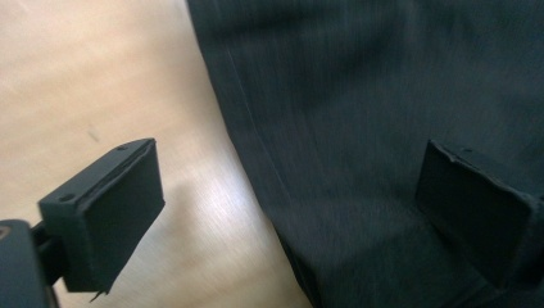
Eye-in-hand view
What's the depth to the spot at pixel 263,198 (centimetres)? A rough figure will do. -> Around 10 centimetres
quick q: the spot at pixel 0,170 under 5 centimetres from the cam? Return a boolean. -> False
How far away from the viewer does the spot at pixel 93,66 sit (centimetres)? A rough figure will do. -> Around 14 centimetres
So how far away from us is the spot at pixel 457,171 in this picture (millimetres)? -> Around 79 millimetres
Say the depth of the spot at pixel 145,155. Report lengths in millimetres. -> Around 82 millimetres
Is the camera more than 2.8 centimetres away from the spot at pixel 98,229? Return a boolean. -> True
